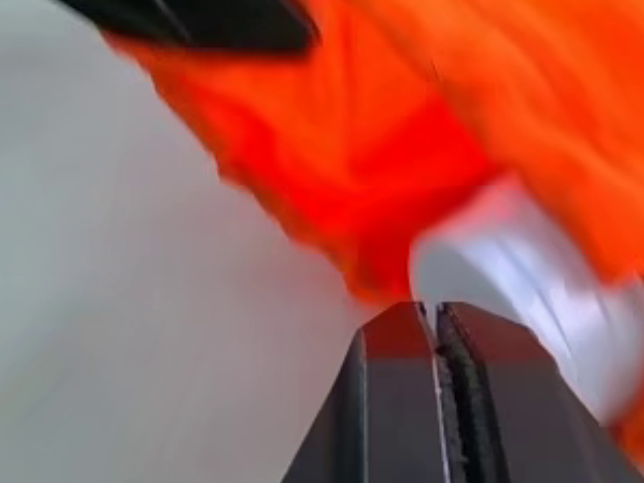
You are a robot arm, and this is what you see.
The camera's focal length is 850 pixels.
which one is more distant pixel <610, 326> or pixel <350, 65>
Answer in a sentence.

Pixel <350, 65> is further.

Which is the more distant of pixel <151, 59> and pixel <619, 287>? Answer in a sentence.

Pixel <151, 59>, it's more distant.

Give me the depth of pixel <574, 231>. Measure in cm. A rough figure will do. Tell me briefly.

About 11 cm.

What distance separates the white tube at pixel <535, 283> from the camera, in cm? A rough figure will do. Answer in a sentence.

It's roughly 11 cm from the lens.

